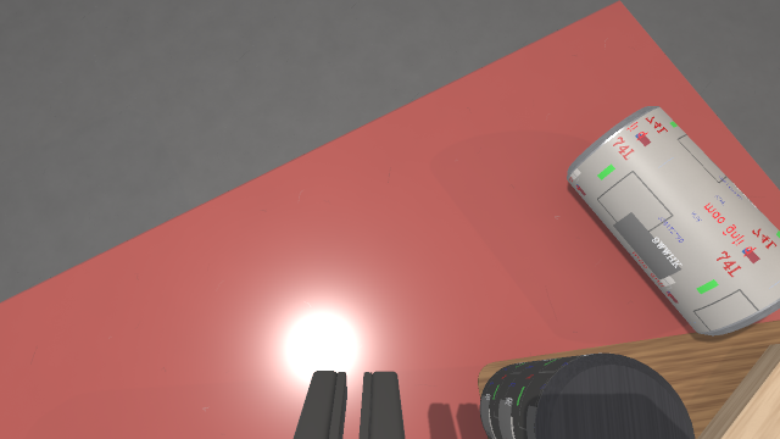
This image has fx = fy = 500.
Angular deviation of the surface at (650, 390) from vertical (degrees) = 90
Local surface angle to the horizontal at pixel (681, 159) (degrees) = 7
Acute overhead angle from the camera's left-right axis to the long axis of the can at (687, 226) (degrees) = 56
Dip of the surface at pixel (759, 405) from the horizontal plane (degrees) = 0
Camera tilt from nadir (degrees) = 18
